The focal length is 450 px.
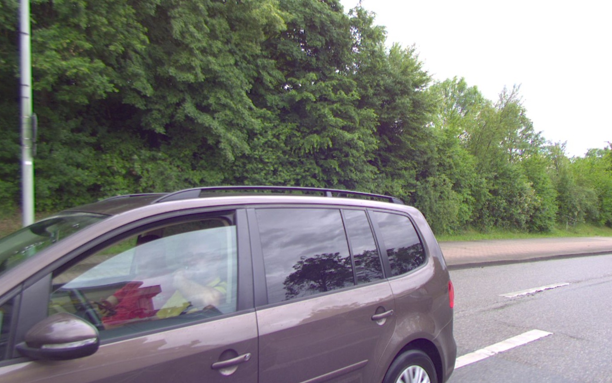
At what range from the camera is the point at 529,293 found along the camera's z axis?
27.4 ft

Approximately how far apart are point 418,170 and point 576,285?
13.6 m

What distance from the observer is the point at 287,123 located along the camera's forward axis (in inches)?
698

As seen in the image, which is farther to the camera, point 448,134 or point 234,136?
point 448,134

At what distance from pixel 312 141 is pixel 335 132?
111cm

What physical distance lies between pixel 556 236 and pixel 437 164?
28.7ft

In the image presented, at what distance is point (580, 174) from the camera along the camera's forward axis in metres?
35.3

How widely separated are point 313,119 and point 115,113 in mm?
8972

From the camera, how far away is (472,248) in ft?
55.5

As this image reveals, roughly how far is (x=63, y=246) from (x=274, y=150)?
1438cm

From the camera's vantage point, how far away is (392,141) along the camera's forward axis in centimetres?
2097

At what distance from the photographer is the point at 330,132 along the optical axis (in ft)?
57.8

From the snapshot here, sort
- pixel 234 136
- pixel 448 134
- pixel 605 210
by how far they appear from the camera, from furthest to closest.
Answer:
pixel 605 210 > pixel 448 134 > pixel 234 136

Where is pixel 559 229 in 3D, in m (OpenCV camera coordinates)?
(17.91, 2.58, 30.61)

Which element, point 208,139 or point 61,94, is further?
point 208,139

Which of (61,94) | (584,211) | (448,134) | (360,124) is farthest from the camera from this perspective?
(584,211)

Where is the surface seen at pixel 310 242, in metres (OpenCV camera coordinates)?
(0.04, 0.40, 3.65)

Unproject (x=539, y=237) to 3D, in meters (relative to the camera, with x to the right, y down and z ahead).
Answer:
(13.09, 2.45, 24.26)

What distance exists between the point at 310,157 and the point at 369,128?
13.2 feet

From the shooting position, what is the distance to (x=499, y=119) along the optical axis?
1094 inches

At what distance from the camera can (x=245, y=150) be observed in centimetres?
1644

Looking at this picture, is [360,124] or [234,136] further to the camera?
[360,124]

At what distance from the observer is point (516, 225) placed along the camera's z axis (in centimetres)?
2816
